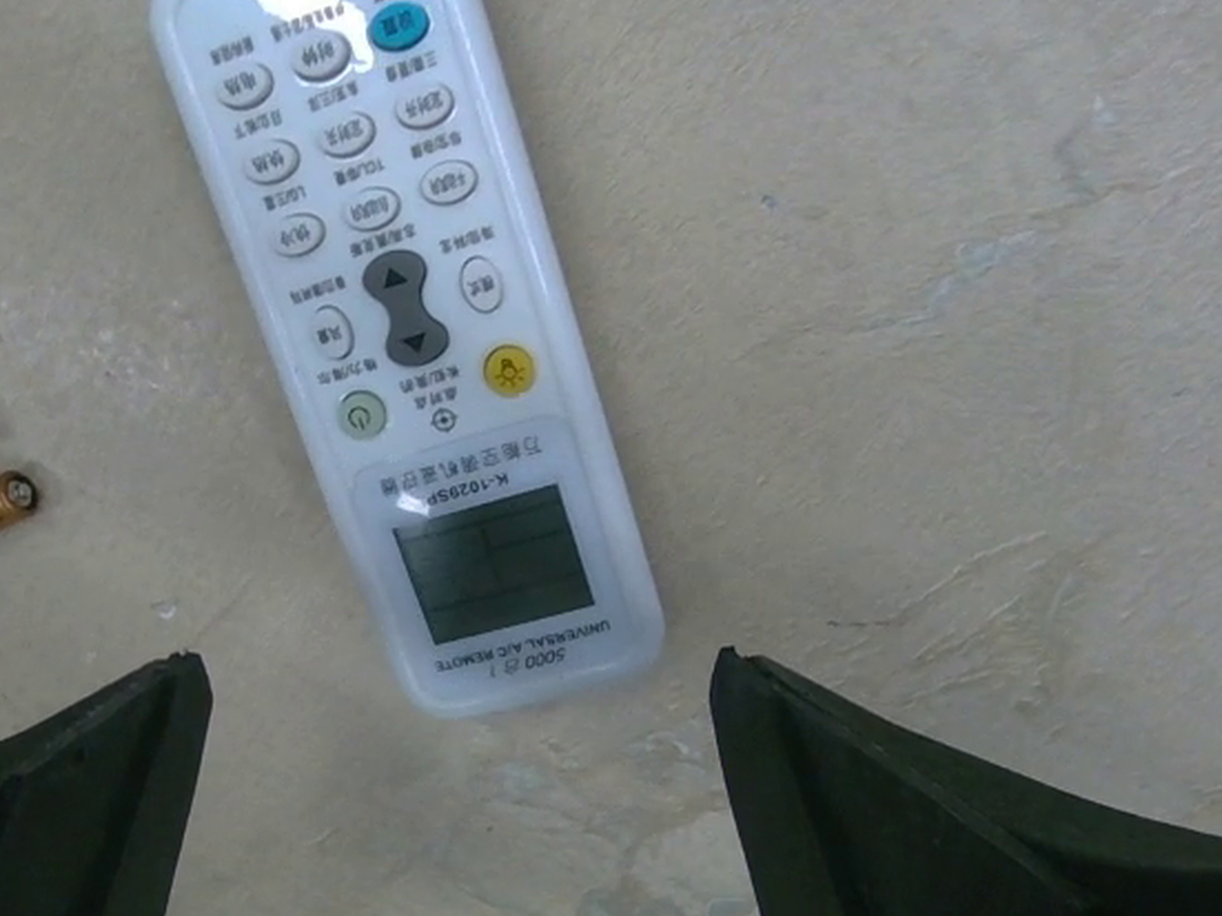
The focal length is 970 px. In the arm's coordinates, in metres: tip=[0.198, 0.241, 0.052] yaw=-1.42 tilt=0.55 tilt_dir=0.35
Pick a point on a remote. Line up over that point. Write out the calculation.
Remote: at (320, 34)
Spot straight below the gripper: (473, 611)
Offset right in the picture ~ -0.022 m
Offset up in the picture ~ 0.090 m
Picture right, in the arm's axes = (cos(yaw), sin(yaw)) = (cos(-1.42), sin(-1.42)) = (0.150, -0.989)
Picture up, in the arm's axes = (-sin(yaw), cos(yaw)) = (0.989, 0.150)
Move = offset right * picture right + offset up * picture up = -0.022 * (0.150, -0.989) + 0.090 * (0.989, 0.150) = (0.086, 0.035) m
Target = tip + move = (0.198, 0.241) + (0.086, 0.035) = (0.284, 0.276) m
Distance to move = sqrt(0.086**2 + 0.035**2) = 0.093 m
Already lined up (within 0.02 m)? 0.093 >= 0.02, so no
